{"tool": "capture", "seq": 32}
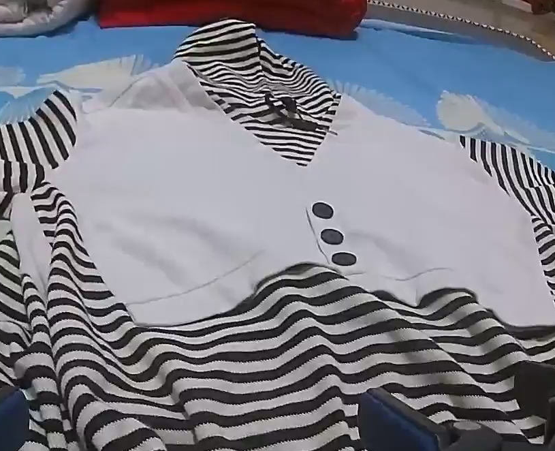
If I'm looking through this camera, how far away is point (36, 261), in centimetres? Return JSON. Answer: {"result_cm": 33.2}
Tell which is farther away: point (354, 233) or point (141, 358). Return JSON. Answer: {"result": "point (354, 233)"}
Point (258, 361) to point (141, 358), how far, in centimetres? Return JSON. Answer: {"result_cm": 7.4}
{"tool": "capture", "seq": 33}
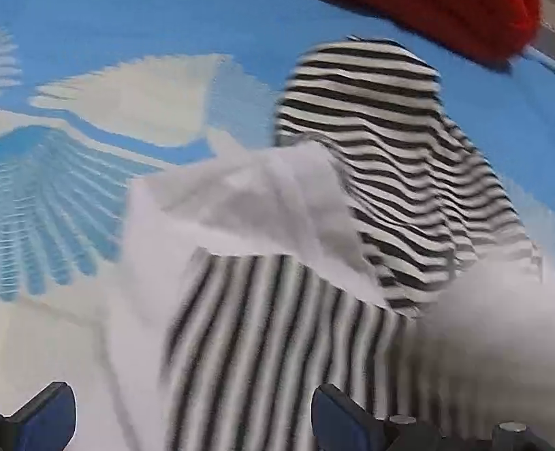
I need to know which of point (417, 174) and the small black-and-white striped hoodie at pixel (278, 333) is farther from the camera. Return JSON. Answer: {"result": "point (417, 174)"}
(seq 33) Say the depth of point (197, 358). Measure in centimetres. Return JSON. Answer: {"result_cm": 25.7}
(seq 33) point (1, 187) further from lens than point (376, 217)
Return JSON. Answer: {"result": false}
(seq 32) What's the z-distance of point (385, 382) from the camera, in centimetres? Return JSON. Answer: {"result_cm": 30.4}
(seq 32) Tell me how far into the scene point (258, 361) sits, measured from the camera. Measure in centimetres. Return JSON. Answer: {"result_cm": 31.2}
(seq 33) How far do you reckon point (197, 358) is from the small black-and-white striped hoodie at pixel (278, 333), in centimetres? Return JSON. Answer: {"result_cm": 4.9}
